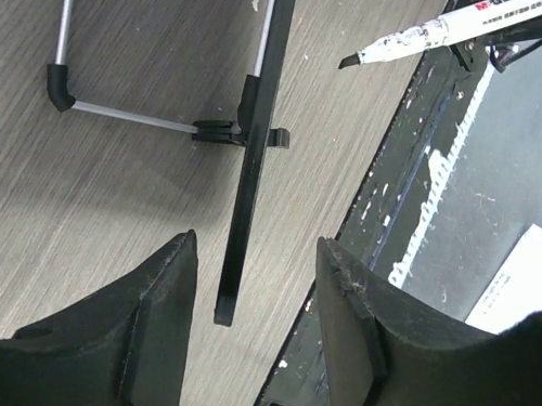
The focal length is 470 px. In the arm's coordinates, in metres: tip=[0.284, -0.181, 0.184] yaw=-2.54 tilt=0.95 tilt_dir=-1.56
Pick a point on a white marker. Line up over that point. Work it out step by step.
White marker: pixel (525, 3)
Where the gripper would land: (82, 189)
Offset right in the picture ≈ 0.072 m
Offset up in the picture ≈ 0.077 m
Picture right, in the arm's axes = (cos(yaw), sin(yaw)) = (cos(-2.54), sin(-2.54)) = (-0.824, -0.566)
Picture up, in the arm's axes = (-sin(yaw), cos(yaw)) = (0.566, -0.824)
Move = offset right * picture right + offset up * picture up = 0.072 * (-0.824, -0.566) + 0.077 * (0.566, -0.824) = (-0.016, -0.104) m
Target = tip + move = (0.284, -0.181) + (-0.016, -0.104) = (0.268, -0.285) m
Length of the move = sqrt((-0.016)^2 + (-0.104)^2) = 0.105 m
Lined up before moving (within 0.02 m)? 0.105 >= 0.02, so no
